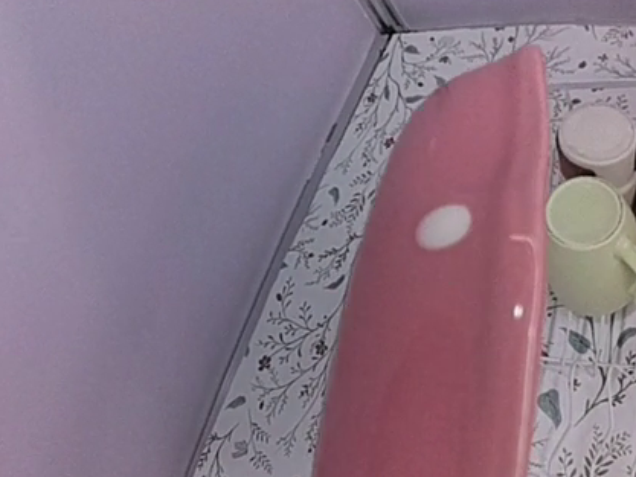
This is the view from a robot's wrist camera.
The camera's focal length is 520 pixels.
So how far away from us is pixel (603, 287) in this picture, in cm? Close to 32.7 cm.
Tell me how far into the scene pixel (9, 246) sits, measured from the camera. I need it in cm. 40.6 cm or so.
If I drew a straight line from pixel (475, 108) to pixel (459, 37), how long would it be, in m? Looks like 0.647 m.
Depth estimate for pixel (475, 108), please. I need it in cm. The camera is 7.0 cm from pixel (475, 108).
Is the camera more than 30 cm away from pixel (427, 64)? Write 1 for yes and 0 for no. 1
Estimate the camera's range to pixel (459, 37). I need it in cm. That's 64.3 cm.
